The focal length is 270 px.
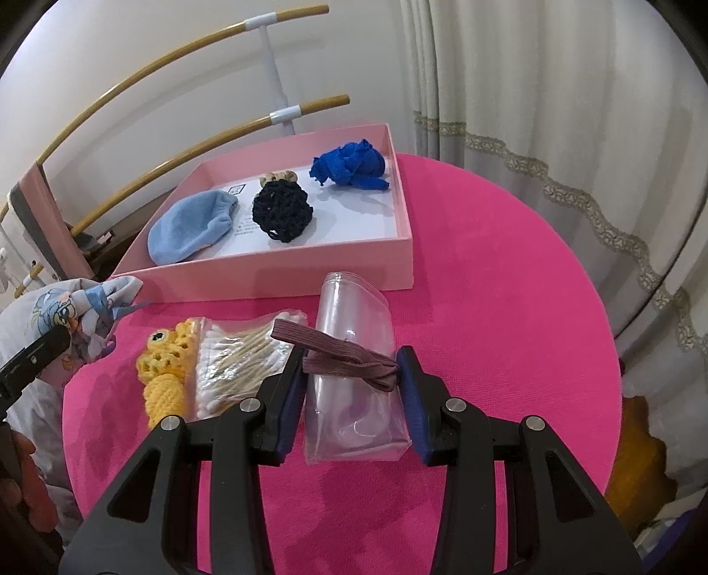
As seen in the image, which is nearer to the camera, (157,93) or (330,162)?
(330,162)

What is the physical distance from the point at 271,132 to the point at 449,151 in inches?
32.61

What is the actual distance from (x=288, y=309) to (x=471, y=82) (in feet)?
3.431

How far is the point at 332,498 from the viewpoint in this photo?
0.322ft

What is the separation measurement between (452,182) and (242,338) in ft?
0.758

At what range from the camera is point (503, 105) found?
68.4cm

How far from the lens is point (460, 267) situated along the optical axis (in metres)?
0.175

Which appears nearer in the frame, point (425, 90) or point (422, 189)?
point (422, 189)

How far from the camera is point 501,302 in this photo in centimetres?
15.2

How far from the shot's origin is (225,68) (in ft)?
2.679

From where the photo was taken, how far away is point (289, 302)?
0.583 ft

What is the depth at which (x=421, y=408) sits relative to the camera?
0.248ft

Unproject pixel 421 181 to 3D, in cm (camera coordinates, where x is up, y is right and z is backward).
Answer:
(10.4, 6.9, -25.2)

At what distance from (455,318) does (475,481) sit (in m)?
0.113

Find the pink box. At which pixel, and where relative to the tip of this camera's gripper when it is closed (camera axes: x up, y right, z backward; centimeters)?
(310, 270), offset (4.5, -2.5, -3.0)

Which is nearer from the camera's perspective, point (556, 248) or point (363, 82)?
point (556, 248)

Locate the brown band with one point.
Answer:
(350, 358)

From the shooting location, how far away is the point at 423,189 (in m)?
0.242

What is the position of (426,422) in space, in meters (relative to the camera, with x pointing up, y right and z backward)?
(-0.040, 0.022, -0.070)
